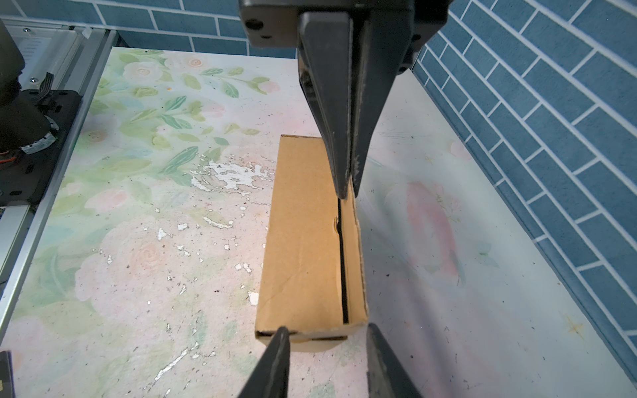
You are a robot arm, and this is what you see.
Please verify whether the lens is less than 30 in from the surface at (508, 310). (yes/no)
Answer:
Yes
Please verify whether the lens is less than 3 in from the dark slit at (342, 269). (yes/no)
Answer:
No
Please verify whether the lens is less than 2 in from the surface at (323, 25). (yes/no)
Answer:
No
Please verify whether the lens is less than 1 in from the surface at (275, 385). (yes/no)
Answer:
No
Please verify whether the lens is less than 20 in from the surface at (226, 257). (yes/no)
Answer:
Yes
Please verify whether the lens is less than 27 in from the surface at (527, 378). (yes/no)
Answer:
Yes
